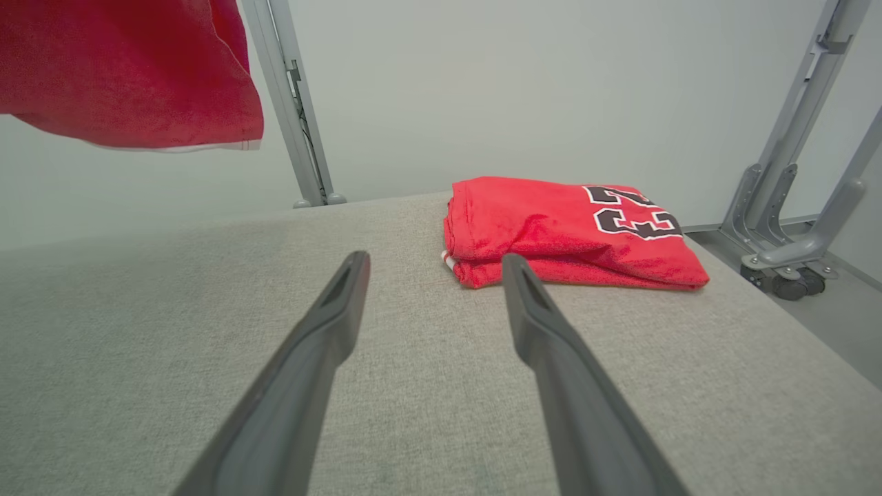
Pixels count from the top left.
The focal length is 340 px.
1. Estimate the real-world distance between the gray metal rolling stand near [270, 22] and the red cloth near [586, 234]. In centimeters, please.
roughly 57.4 cm
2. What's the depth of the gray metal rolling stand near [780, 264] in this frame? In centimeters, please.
It's 64.5 cm away.
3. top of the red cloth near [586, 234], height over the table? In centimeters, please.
It reaches 3.5 cm.
